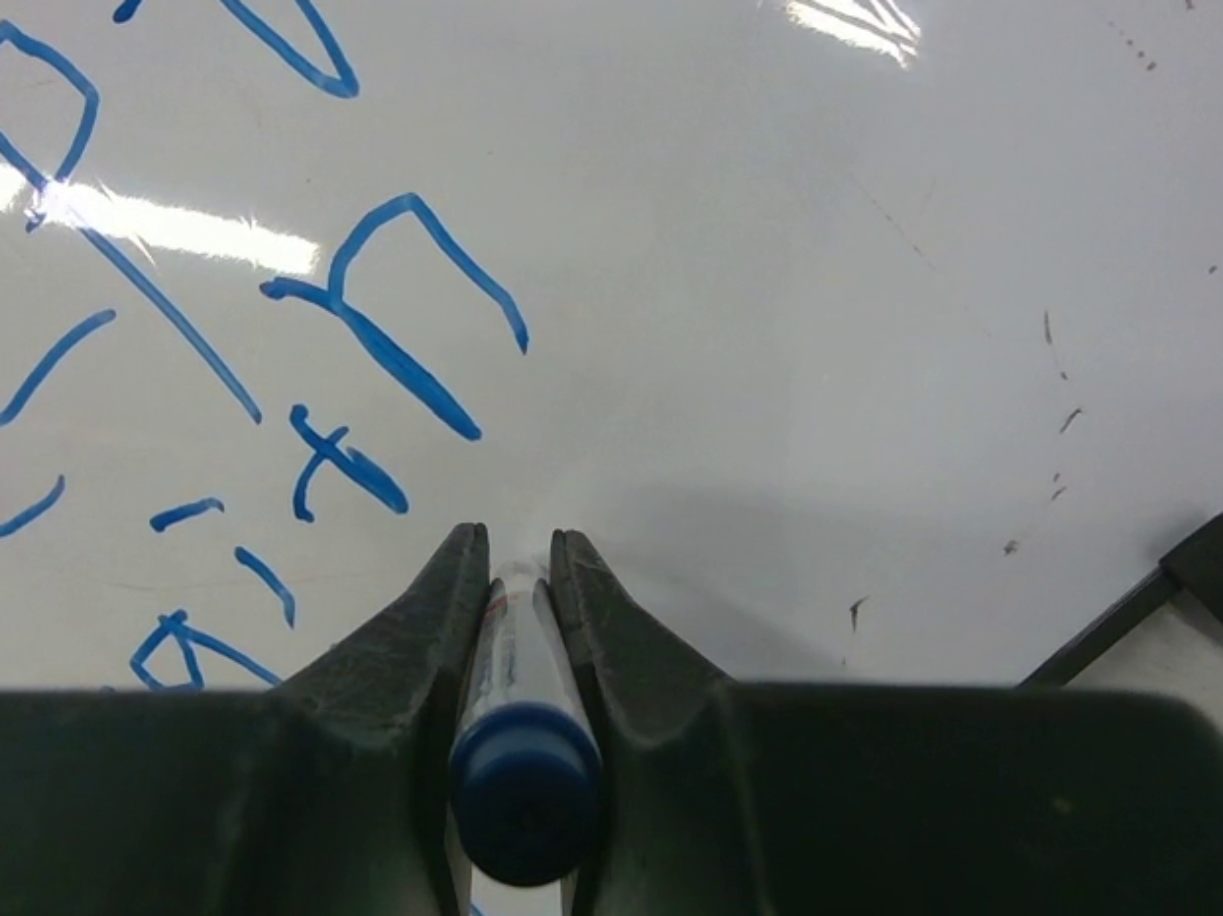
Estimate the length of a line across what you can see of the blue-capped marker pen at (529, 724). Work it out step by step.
Real span: about 1.1 cm
Opposite edges: (461, 724), (588, 724)
Span in pixels = 588 - 461 = 127 px
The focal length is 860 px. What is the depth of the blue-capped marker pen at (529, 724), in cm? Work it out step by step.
Distance from the camera = focal length * real span / span in pixels = 860 * 1.1 / 127 = 7.4 cm
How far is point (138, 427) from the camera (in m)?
0.20
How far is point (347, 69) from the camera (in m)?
0.17
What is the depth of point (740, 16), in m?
0.15
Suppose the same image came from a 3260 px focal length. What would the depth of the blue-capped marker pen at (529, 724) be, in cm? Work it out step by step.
Distance from the camera = focal length * real span / span in pixels = 3260 * 1.1 / 127 = 28.2 cm
